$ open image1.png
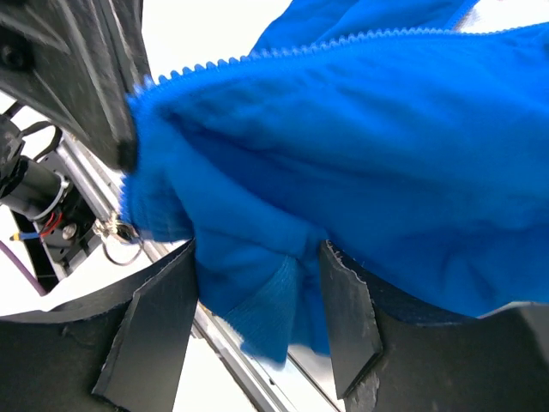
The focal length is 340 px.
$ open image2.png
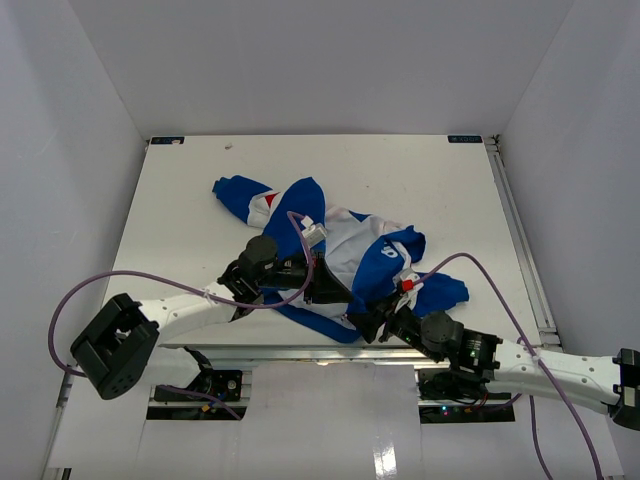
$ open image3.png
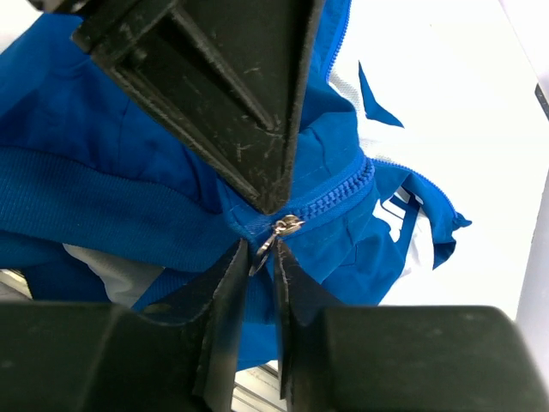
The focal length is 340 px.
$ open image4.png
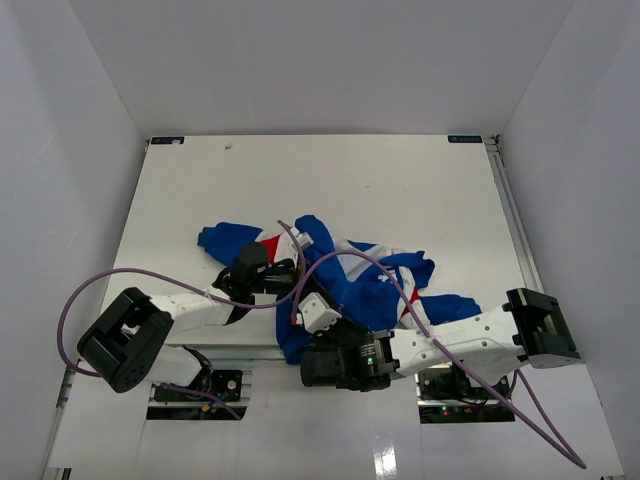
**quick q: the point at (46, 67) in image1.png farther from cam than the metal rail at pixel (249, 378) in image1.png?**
No.

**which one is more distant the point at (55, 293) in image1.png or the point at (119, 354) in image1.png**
That would be the point at (55, 293) in image1.png.

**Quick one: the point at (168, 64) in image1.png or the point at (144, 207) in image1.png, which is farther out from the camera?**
The point at (168, 64) in image1.png, it's more distant.

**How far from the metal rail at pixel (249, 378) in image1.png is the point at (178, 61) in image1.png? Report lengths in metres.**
They're about 0.425 meters apart.

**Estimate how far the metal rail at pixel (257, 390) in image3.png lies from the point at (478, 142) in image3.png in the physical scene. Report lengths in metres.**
Approximately 0.465 meters.

